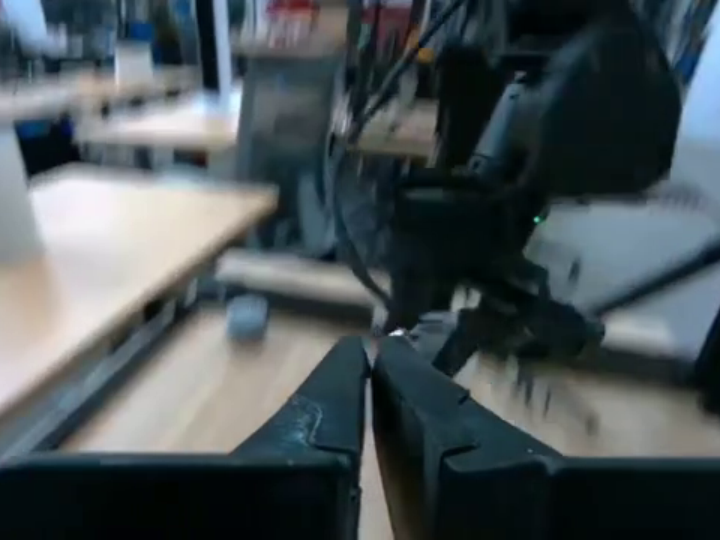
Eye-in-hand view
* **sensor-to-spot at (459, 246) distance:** 27.9 centimeters
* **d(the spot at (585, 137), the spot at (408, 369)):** 18.6 centimeters
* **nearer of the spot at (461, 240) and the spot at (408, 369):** the spot at (408, 369)
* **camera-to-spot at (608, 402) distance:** 63.2 centimeters
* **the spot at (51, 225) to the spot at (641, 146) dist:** 124.0 centimeters
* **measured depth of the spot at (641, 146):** 22.4 centimeters
